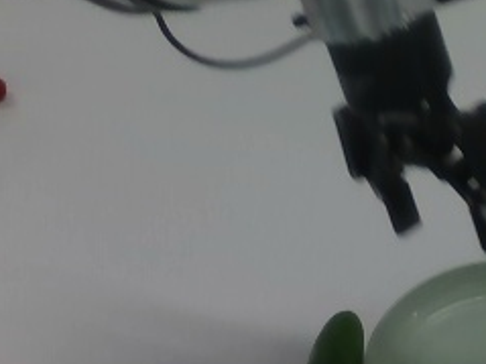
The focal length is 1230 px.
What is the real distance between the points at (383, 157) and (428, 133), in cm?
5.3
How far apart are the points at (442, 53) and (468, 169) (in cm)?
7.7
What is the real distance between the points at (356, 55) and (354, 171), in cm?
13.3
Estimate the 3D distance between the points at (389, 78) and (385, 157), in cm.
8.0
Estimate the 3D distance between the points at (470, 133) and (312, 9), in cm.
12.5
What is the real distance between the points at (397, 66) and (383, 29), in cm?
2.5
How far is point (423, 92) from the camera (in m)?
0.780
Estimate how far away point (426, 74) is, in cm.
78.0
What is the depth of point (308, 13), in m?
0.776
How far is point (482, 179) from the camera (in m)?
0.769
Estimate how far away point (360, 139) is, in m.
0.868
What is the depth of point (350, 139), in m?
0.863
